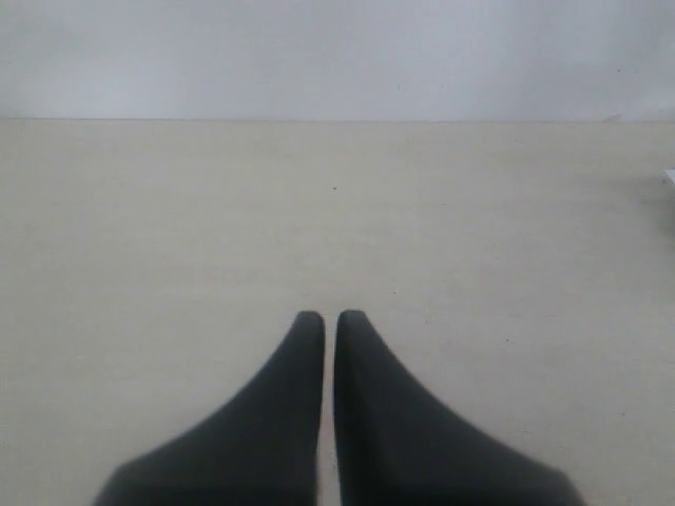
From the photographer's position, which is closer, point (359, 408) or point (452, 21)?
point (359, 408)

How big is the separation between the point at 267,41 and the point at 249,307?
0.355 metres

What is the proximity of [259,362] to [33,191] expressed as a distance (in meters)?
0.331

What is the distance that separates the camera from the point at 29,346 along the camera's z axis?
13.89 inches

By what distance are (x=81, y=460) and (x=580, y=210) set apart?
45.3 centimetres

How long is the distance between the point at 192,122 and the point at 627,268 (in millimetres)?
507

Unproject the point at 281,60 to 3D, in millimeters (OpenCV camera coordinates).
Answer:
(-65, -201, 620)

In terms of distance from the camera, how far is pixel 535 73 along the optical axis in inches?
24.94

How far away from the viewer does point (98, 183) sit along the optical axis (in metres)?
0.532

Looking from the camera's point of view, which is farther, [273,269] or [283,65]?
[283,65]

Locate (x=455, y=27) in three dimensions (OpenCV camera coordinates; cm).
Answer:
(13.7, -23.2, 60.0)

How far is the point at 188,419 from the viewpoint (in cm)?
30.7

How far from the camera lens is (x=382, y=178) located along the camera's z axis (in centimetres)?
54.6

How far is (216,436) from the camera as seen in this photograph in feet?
0.212

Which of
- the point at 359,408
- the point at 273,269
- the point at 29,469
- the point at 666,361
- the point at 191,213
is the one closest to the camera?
the point at 359,408

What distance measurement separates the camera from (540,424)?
306 millimetres

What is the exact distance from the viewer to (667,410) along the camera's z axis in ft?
1.034

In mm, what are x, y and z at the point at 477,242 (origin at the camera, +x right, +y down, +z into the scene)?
(123, 12, 453)

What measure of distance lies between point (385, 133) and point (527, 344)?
352mm

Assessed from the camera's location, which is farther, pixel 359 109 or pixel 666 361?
pixel 359 109

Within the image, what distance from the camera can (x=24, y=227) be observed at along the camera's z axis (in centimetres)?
46.9

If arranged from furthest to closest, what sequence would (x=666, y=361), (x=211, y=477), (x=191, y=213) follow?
(x=191, y=213) → (x=666, y=361) → (x=211, y=477)
